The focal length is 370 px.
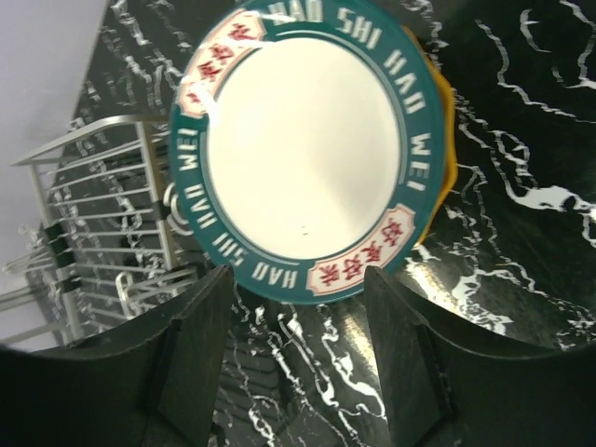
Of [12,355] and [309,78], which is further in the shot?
[309,78]

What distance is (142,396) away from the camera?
6.6cm

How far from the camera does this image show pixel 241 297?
41.0 cm

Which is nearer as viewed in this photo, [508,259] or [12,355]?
[12,355]

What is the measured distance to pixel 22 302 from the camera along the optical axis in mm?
887

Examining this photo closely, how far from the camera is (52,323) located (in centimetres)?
80.8

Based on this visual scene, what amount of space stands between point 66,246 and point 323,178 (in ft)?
1.59

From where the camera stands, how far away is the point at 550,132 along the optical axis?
21.3 centimetres

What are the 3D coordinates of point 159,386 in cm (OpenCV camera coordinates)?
(-2.9, 3.3, 7.4)

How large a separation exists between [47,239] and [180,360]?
560mm

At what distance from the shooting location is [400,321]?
0.317ft

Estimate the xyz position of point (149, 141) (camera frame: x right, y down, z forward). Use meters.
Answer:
(-0.144, -0.082, 0.342)

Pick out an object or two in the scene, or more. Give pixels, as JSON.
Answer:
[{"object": "yellow-orange plate", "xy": [445, 177]}]

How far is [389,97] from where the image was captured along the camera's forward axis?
20.7 cm

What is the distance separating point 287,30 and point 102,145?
0.40m

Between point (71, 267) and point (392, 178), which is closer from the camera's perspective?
point (392, 178)

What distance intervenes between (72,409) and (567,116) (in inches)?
10.16

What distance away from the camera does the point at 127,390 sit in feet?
0.20
